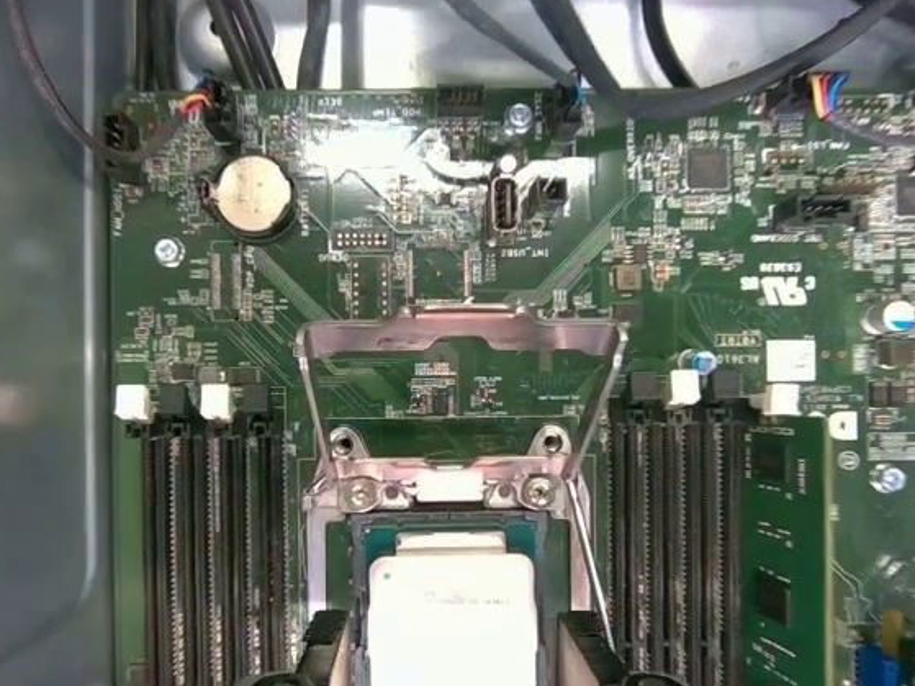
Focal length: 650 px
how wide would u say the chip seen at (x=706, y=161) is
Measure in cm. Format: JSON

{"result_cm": 1.2}

